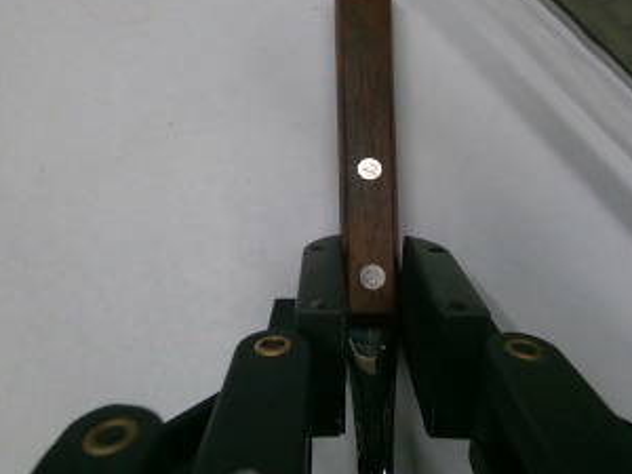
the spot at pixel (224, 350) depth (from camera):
4.3 inches
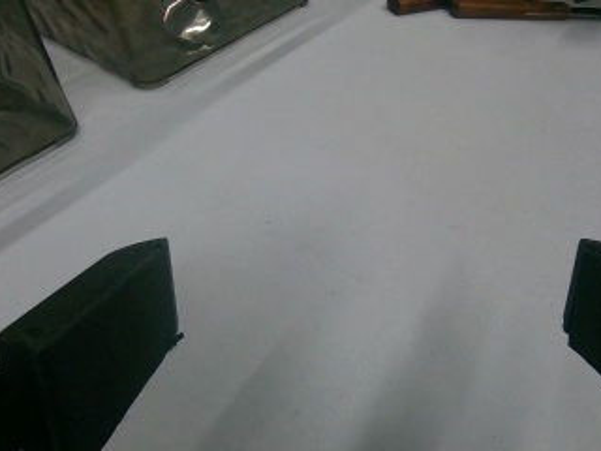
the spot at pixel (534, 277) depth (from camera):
6.1 inches
